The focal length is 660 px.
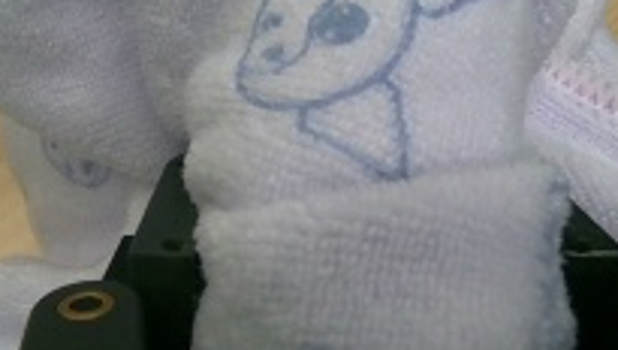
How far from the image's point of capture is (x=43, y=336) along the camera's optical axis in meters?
0.068

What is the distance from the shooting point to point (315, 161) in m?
0.068

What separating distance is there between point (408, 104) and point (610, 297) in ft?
0.112

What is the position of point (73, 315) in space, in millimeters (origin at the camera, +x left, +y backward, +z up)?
(26, -72, -16)

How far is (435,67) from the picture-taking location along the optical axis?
7.0cm

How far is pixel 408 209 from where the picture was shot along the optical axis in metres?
0.066

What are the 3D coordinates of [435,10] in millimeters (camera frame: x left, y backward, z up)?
(-13, -71, 17)

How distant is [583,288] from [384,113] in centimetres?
3.2

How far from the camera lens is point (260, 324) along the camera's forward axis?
0.067 meters

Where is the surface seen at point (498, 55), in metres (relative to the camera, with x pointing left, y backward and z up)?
(-0.021, -0.072, 0.013)

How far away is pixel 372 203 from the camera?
6.6cm

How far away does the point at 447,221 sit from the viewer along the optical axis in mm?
67

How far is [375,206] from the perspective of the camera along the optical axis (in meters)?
0.066

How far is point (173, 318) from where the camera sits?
77 millimetres
